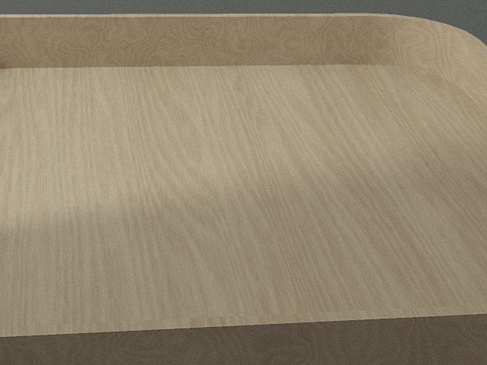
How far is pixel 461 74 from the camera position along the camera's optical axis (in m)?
0.563

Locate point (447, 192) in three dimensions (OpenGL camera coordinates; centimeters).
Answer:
(8.1, -0.4, -45.1)

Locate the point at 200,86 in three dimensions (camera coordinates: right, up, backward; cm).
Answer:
(-2.1, 4.7, -55.1)

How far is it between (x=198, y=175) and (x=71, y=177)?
2.00 inches

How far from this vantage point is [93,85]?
0.546 meters

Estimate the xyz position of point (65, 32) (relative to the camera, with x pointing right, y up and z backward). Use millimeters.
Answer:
(-88, 74, -560)

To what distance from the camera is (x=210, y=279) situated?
14.97 inches

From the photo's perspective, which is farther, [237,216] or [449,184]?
[449,184]

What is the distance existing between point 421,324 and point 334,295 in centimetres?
6.2

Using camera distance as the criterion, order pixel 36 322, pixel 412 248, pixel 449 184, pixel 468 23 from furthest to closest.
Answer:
pixel 468 23, pixel 449 184, pixel 412 248, pixel 36 322

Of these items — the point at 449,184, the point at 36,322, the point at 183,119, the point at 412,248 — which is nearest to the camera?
the point at 36,322

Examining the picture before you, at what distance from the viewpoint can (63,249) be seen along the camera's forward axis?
0.395 m

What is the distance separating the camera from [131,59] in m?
0.571

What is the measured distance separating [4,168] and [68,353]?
0.554ft

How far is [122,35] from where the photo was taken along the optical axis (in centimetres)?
56.5

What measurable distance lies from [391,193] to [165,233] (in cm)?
9.6

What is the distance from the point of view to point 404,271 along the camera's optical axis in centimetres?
39.1

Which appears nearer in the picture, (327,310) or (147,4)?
(327,310)

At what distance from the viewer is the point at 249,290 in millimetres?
374

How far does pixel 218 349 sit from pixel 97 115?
22.4cm

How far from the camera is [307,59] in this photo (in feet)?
1.922

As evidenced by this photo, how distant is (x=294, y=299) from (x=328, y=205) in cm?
7.4
